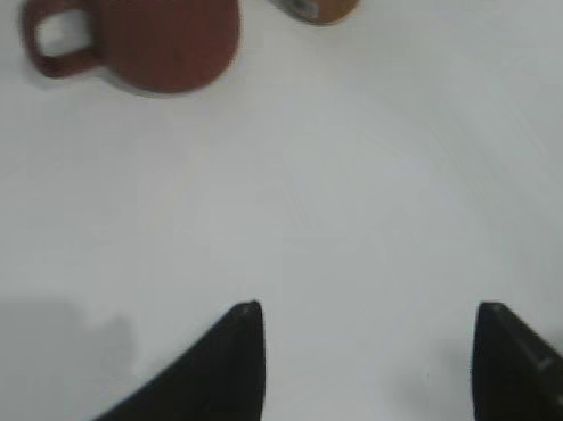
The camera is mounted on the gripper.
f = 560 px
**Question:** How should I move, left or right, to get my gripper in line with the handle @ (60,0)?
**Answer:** left

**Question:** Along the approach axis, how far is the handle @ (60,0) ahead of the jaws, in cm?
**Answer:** 21.4

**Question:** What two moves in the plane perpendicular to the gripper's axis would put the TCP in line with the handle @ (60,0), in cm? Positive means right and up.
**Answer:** (-16.0, 6.3)

